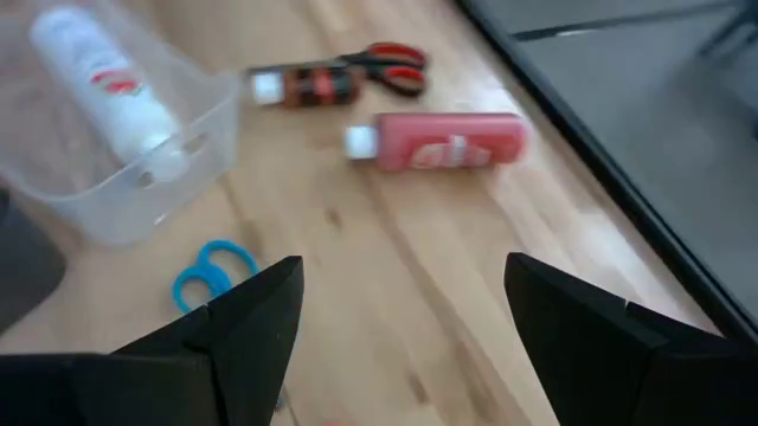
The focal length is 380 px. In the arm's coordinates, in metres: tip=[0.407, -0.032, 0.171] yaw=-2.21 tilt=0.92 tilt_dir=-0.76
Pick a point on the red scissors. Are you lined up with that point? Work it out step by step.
Red scissors: at (393, 63)
Where the gripper would land if lowered vertically: (355, 377)
Offset right in the picture ≈ 0.030 m
Offset up in the picture ≈ 0.315 m
Picture right, in the arm's axes = (cos(yaw), sin(yaw)) = (cos(-2.21), sin(-2.21)) = (-0.597, -0.803)
Picture up, in the arm's axes = (-sin(yaw), cos(yaw)) = (0.803, -0.597)
Move = offset right × picture right + offset up × picture up = 0.030 × (-0.597, -0.803) + 0.315 × (0.803, -0.597) = (0.235, -0.212) m
New position = tip + move = (0.407, -0.032) + (0.235, -0.212) = (0.642, -0.244) m
Length of the move = √(0.235² + (-0.212)²) = 0.316 m
Lined up (within 0.02 m)? 0.316 ≥ 0.02, so no
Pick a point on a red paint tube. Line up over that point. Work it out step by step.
Red paint tube: at (411, 141)
Where the gripper would land if lowered vertically: (355, 377)
Offset right in the picture ≈ 0.037 m
Offset up in the picture ≈ 0.180 m
Picture right, in the arm's axes = (cos(yaw), sin(yaw)) = (cos(-2.21), sin(-2.21)) = (-0.597, -0.803)
Picture up, in the arm's axes = (-sin(yaw), cos(yaw)) = (0.803, -0.597)
Move = offset right × picture right + offset up × picture up = 0.037 × (-0.597, -0.803) + 0.180 × (0.803, -0.597) = (0.122, -0.137) m
New position = tip + move = (0.407, -0.032) + (0.122, -0.137) = (0.529, -0.169) m
Length of the move = √(0.122² + (-0.137)²) = 0.183 m
Lined up to begin with (within 0.02 m)? 0.183 ≥ 0.02, so no
